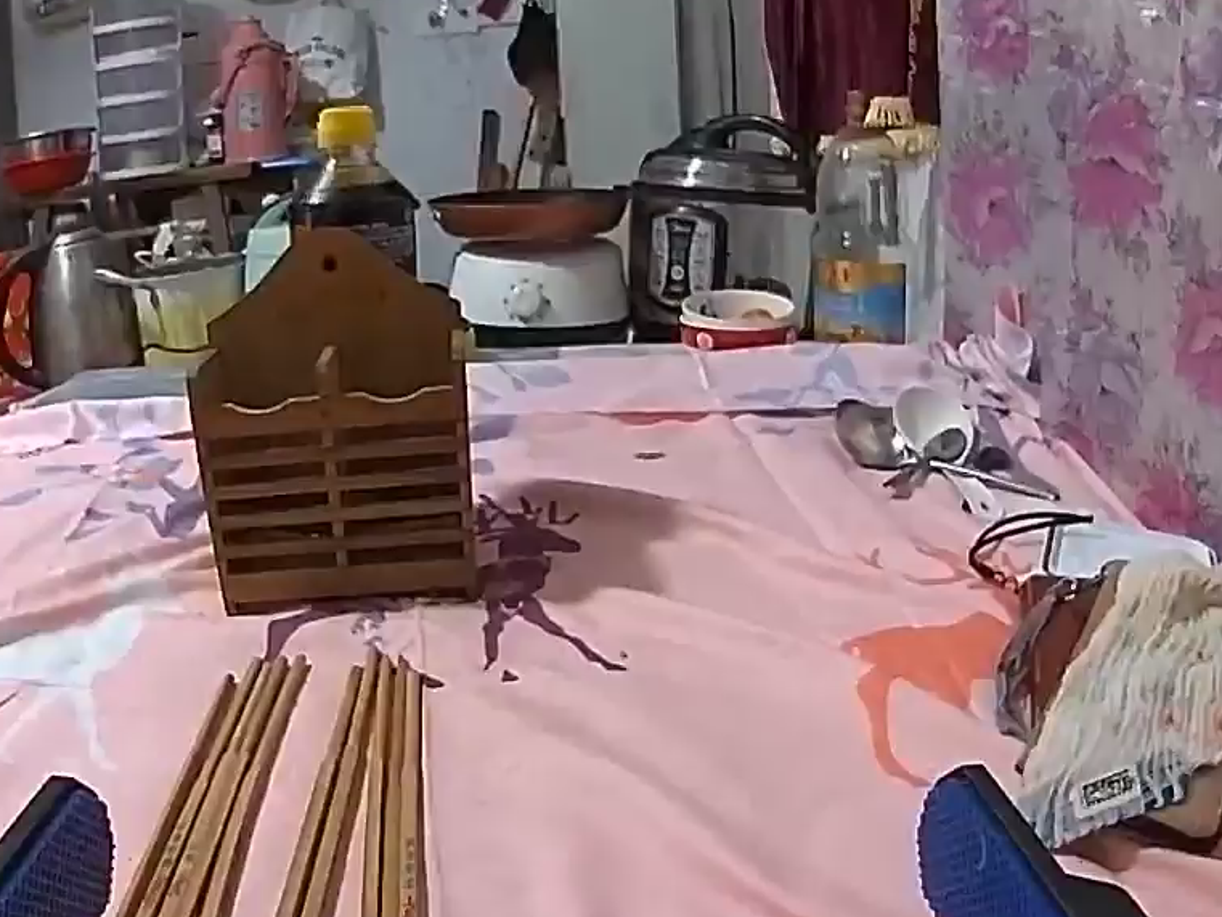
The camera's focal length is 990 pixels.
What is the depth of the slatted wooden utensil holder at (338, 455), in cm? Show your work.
True span ≈ 14.3 cm
Opposite edges: (194, 428), (468, 409)
Span in pixels = √((468 − 194)² + (428 − 409)²) = 275 px
Depth = focal length × true span / span in pixels = 990 × 14.3 / 275 = 51.5 cm
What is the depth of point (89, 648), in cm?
49.1
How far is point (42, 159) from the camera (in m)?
2.116
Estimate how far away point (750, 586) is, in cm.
51.8
